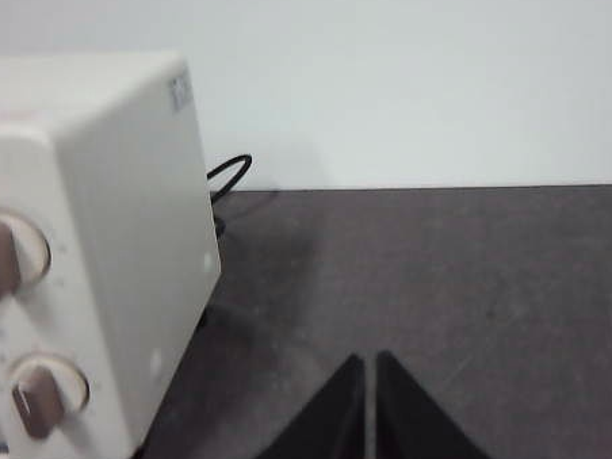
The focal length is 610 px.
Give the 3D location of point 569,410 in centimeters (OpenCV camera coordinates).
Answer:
(16.4, 11.3, 36.9)

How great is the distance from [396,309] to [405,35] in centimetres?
32.8

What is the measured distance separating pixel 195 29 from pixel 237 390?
0.43m

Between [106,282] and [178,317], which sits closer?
[106,282]

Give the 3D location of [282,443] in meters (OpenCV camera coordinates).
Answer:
(-0.003, 0.030, 0.087)

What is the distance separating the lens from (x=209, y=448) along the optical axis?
1.213 ft

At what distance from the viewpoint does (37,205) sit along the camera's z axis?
0.27m

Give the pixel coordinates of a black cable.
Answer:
[228,173]

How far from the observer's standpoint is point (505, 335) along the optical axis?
0.45 meters

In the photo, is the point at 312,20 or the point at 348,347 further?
the point at 312,20

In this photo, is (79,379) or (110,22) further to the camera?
(110,22)

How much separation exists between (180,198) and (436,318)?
0.21 meters

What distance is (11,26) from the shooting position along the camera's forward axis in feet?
2.33

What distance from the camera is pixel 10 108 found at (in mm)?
286

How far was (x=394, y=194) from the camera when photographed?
71.9cm

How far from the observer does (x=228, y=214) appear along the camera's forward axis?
69.2cm

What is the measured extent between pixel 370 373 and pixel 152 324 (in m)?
0.15

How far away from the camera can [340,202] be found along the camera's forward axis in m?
0.71
